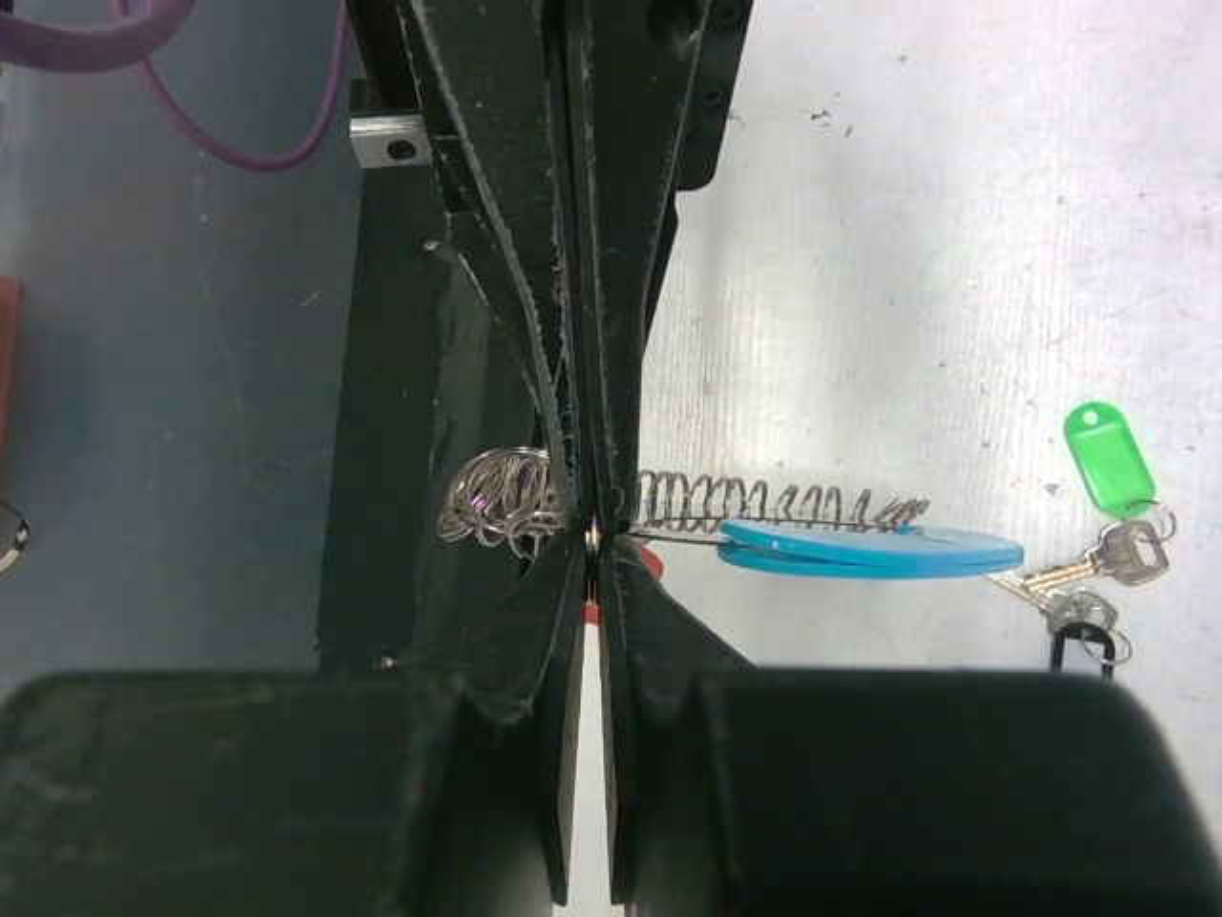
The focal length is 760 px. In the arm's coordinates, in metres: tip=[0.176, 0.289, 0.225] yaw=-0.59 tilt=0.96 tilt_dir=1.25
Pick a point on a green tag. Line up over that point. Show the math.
Green tag: at (1100, 440)
Spot straight below the gripper: (768, 515)
Error right in the picture ~ 0.138 m
Error up in the picture ~ 0.033 m
Picture right, in the arm's axes = (cos(yaw), sin(yaw)) = (cos(-0.59), sin(-0.59)) = (0.831, -0.556)
Picture up, in the arm's axes = (-sin(yaw), cos(yaw)) = (0.556, 0.831)
Move = error right * picture right + error up * picture up = 0.138 * (0.831, -0.556) + 0.033 * (0.556, 0.831) = (0.133, -0.049) m
Target = tip + move = (0.176, 0.289) + (0.133, -0.049) = (0.309, 0.240) m
Distance to move = sqrt(0.133**2 + (-0.049)**2) = 0.142 m
Lined up before the move (within 0.02 m)? 0.142 >= 0.02, so no
